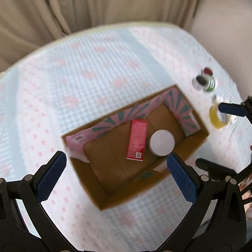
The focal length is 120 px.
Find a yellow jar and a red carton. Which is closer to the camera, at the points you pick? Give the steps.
Yellow jar: at (217, 120), depth ≈ 32.3 cm
Red carton: at (136, 139), depth ≈ 28.4 cm
Depths: 28.4 < 32.3
Closer: red carton
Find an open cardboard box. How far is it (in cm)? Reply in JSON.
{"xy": [191, 151], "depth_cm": 23.0}
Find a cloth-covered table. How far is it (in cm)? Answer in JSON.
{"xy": [78, 77], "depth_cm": 37.8}
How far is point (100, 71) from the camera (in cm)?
39.0
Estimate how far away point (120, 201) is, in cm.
18.6
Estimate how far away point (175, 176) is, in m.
0.087
